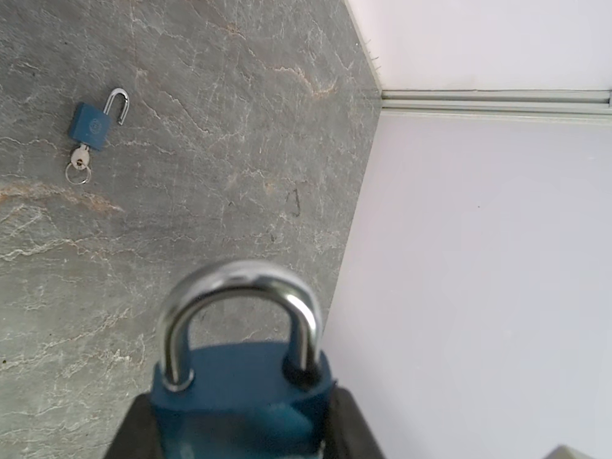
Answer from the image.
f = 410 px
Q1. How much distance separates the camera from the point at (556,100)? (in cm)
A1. Roughly 76.9 cm.

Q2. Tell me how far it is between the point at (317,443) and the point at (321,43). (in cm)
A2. Roughly 55.4 cm.

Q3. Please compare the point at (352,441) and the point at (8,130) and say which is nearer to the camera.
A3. The point at (352,441).

